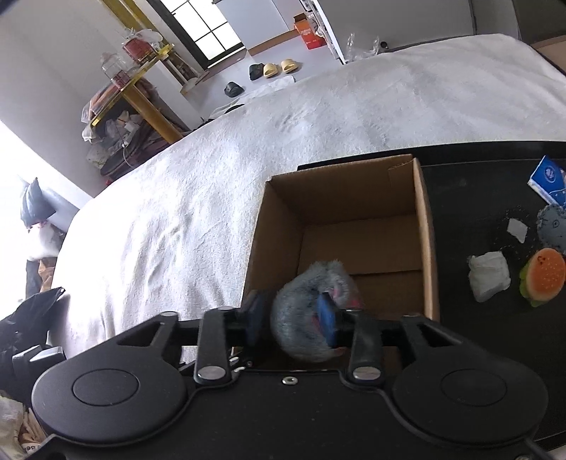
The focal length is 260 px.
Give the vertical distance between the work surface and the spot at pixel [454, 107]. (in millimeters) 0 millimeters
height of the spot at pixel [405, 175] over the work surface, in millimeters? 78 millimeters
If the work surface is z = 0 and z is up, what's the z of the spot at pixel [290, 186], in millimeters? 90 millimeters
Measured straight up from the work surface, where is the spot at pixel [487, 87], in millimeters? 0 millimeters
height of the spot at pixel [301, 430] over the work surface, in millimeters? 202 millimeters
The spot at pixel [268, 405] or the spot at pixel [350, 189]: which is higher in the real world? The spot at pixel [268, 405]
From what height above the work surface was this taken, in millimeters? 256 millimeters
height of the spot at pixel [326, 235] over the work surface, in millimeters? 16 millimeters
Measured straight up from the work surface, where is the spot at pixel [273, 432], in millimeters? 205 millimeters
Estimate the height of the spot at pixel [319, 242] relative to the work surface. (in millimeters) 16 millimeters
